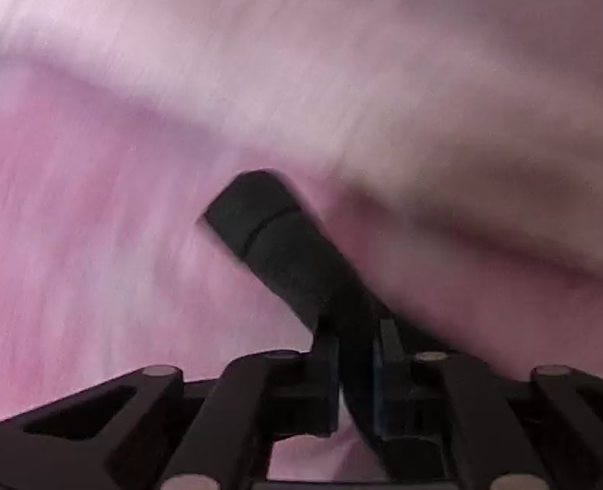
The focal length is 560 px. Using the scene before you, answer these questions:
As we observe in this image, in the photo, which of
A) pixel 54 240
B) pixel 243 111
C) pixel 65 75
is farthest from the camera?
pixel 65 75

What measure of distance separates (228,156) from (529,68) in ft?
0.545

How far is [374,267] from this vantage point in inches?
11.12

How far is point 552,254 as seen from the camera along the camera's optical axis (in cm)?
29.5

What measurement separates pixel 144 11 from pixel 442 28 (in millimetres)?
149

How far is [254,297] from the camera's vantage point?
0.256 m

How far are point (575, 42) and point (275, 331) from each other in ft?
0.682

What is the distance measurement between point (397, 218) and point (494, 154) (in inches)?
2.58

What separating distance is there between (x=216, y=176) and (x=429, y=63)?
0.124 metres

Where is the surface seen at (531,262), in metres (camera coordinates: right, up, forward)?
(0.132, -0.012, 0.308)

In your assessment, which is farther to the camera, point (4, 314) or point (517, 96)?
point (517, 96)

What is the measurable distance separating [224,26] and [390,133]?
98mm

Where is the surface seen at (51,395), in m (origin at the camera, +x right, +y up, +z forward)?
(-0.097, -0.059, 0.198)

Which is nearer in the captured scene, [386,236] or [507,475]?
[507,475]

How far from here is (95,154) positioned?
0.286 m

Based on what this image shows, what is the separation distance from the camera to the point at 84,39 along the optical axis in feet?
0.893

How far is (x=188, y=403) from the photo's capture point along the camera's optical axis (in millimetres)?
94

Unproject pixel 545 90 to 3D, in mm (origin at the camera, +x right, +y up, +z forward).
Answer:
(118, 74, 250)

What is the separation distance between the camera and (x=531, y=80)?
9.85 inches

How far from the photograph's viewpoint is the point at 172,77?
27.8cm

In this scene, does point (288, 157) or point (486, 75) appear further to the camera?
point (288, 157)

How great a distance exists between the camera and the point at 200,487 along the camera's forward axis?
0.214ft

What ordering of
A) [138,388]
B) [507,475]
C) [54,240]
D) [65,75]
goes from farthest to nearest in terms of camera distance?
[65,75] → [54,240] → [138,388] → [507,475]
